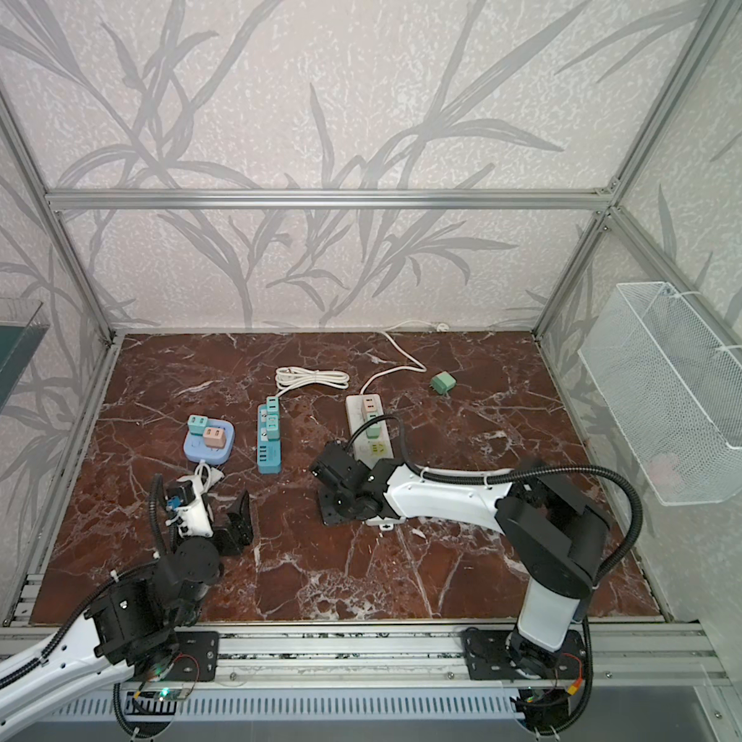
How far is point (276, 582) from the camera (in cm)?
83.8
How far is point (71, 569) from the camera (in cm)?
85.7
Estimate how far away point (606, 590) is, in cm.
83.1
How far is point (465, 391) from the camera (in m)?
1.130
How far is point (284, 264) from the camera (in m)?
1.132
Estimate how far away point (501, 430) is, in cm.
105.4
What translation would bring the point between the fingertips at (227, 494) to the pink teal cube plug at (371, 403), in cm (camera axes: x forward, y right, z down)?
21.9, 27.9, -14.2
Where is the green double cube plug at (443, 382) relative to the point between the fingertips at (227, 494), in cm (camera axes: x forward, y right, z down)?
32.3, 46.8, -18.6
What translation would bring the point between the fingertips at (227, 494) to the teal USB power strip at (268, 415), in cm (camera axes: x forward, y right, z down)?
20.2, 5.4, -11.6
